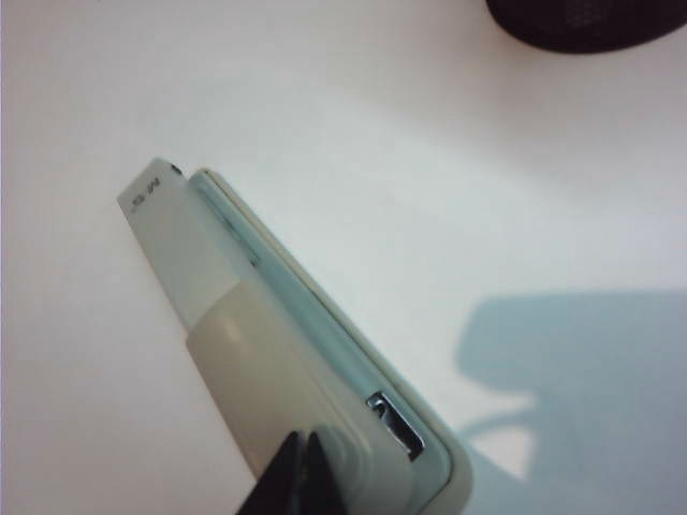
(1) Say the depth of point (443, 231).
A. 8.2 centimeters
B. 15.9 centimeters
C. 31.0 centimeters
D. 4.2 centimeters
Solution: B.
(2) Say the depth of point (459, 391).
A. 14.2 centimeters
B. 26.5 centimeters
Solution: A.
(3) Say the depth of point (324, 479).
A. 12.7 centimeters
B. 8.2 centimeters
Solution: B.
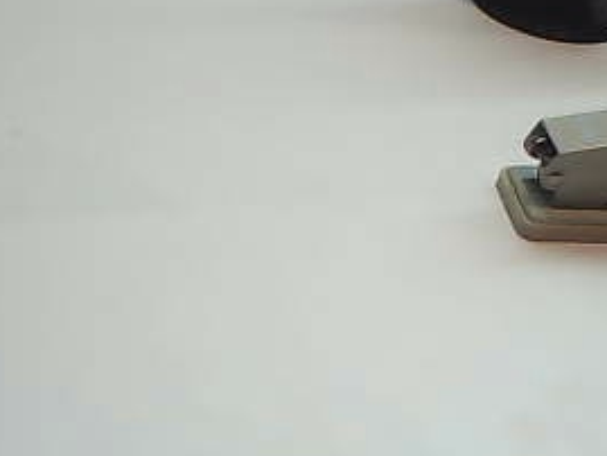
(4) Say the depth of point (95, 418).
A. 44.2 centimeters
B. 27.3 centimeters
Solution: B.
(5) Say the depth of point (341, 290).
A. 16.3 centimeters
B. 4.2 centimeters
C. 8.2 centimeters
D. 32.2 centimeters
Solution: D.
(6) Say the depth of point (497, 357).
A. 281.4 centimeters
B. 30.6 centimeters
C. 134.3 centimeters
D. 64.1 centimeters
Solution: B.
